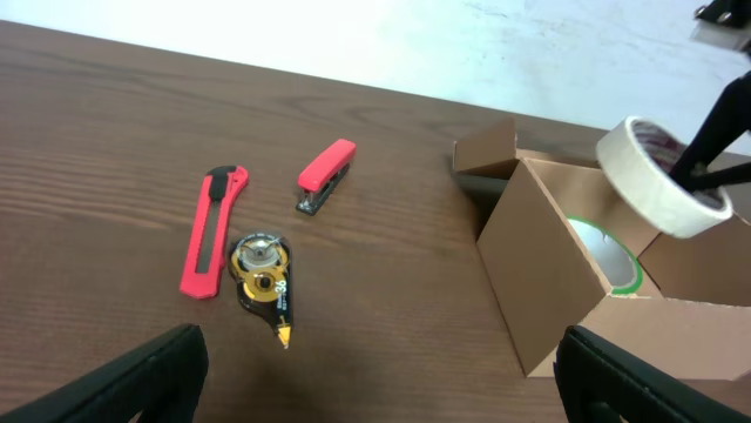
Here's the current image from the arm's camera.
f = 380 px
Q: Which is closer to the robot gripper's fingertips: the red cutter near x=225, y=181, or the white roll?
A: the white roll
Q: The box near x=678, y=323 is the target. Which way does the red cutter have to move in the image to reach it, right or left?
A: right
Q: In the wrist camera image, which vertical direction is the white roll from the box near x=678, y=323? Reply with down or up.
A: up
